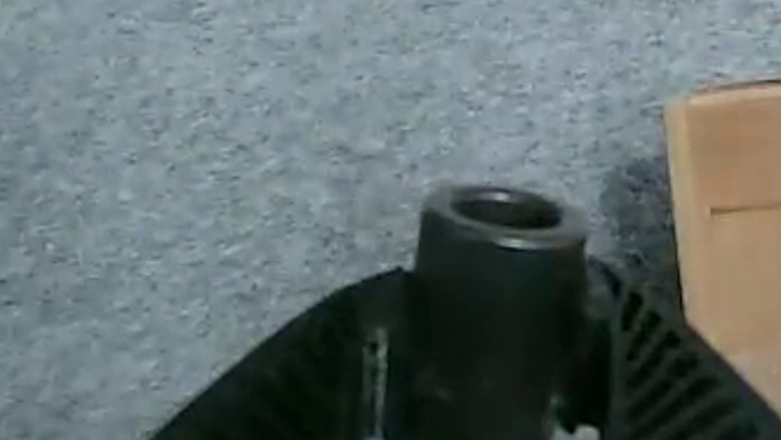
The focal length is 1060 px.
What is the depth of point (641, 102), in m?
0.34
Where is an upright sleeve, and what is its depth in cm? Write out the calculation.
Location: (478, 384)
Endpoints: (386, 346), (577, 376)
Apparent size = √((577 − 386)² + (376 − 346)²) = 193 px
Physical size ≈ 2.2 cm
Depth = focal length × physical size / apparent size = 1060 × 2.2 / 193 = 12.1 cm
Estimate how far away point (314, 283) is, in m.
0.29
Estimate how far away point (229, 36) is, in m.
0.41
